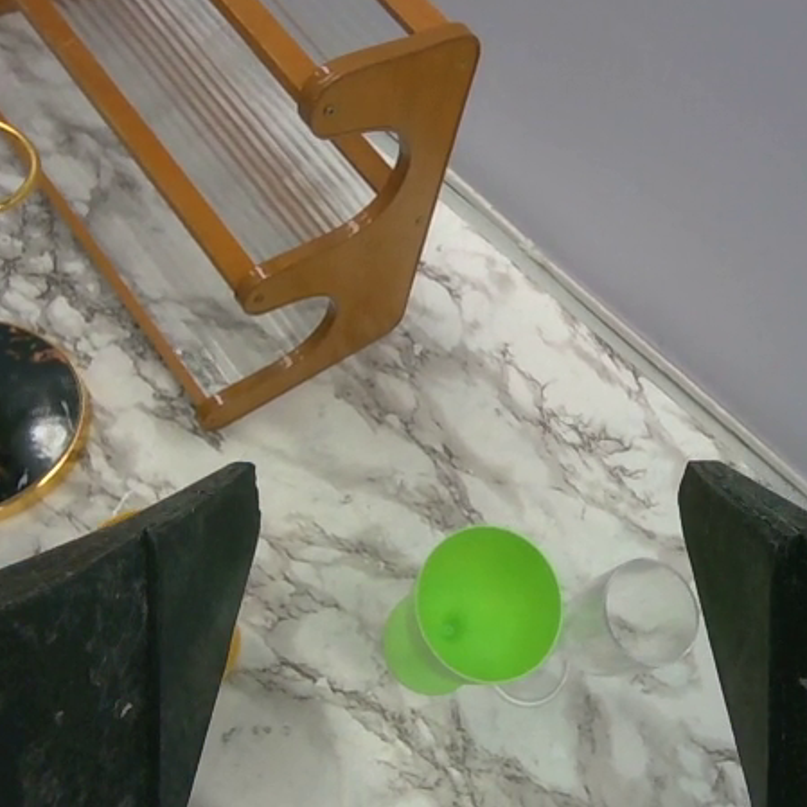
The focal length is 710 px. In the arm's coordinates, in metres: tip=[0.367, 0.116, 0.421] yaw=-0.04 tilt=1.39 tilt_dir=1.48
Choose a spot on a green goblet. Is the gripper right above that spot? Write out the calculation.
Green goblet: at (486, 608)
Going straight down, the gripper lands at: (326, 686)
Error right in the image ≈ 0.091 m
Error up in the image ≈ 0.039 m
Image right, in the arm's axes = (cos(yaw), sin(yaw)) = (cos(-0.04), sin(-0.04)) = (0.999, -0.040)
Image up, in the arm's axes = (-sin(yaw), cos(yaw)) = (0.040, 0.999)
Move = error right · image right + error up · image up = 0.091 · (0.999, -0.040) + 0.039 · (0.040, 0.999) = (0.092, 0.035) m
Goal = tip + move = (0.367, 0.116) + (0.092, 0.035) = (0.459, 0.151) m
Distance to move = √(0.092² + 0.035²) = 0.098 m
Lined up (within 0.02 m)? 0.098 ≥ 0.02, so no
